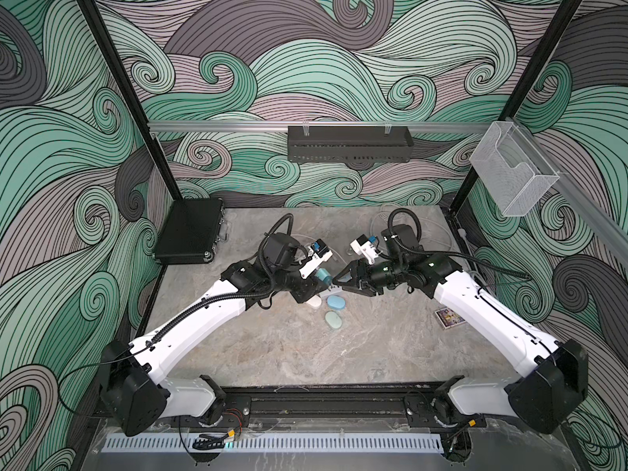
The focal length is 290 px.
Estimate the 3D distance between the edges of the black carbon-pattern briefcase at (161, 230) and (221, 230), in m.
0.227
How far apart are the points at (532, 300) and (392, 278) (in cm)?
54.5
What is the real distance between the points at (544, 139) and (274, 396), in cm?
104.9
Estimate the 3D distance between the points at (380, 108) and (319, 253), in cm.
58.4
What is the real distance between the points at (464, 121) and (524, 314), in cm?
65.1
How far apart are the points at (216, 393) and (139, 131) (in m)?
0.853
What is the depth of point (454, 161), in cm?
110.2
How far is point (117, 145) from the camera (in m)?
0.857
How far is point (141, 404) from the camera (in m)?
0.395
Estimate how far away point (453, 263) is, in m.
0.552
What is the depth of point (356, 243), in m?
0.737
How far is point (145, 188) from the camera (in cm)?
100.1
